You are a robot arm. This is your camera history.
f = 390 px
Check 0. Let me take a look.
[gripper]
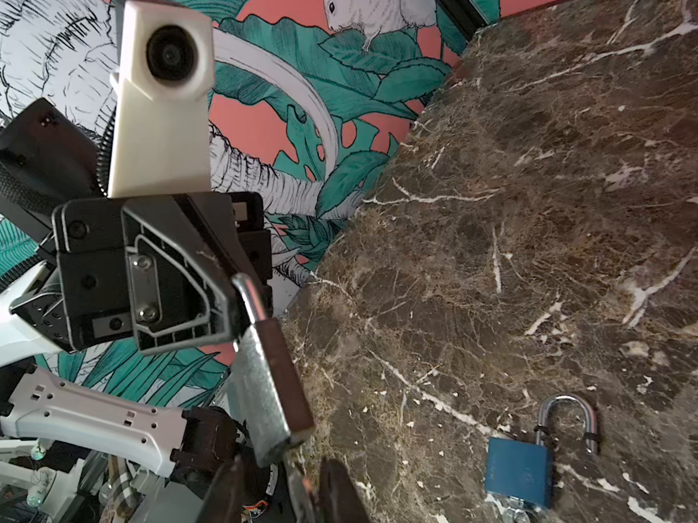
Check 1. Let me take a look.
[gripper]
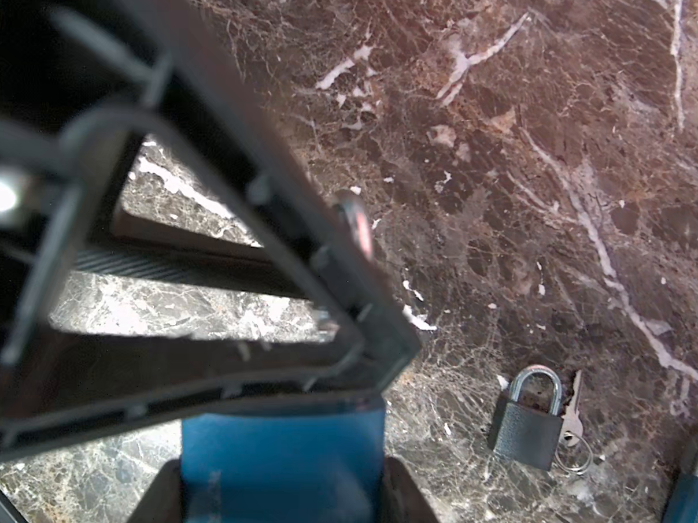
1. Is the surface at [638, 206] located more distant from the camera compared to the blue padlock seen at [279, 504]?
yes
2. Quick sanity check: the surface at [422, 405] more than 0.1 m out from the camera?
yes
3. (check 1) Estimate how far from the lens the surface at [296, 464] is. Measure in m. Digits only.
0.078
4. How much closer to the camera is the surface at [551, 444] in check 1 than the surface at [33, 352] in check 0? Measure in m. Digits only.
0.043
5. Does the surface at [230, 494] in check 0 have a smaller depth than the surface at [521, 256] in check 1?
yes
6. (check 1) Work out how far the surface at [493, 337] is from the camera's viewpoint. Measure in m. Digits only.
0.244
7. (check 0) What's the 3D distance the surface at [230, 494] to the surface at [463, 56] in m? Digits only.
0.801
